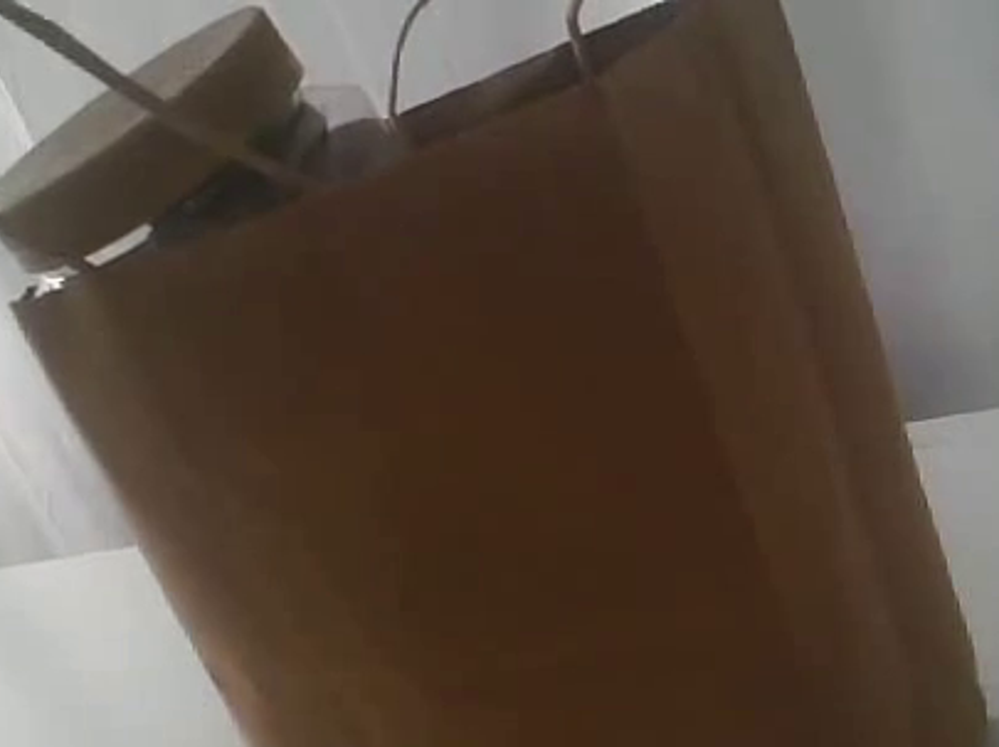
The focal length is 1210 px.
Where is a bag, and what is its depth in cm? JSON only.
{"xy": [501, 444], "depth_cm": 29.2}
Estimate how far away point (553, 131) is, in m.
0.26
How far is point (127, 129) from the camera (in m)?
0.28
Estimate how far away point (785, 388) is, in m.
0.31
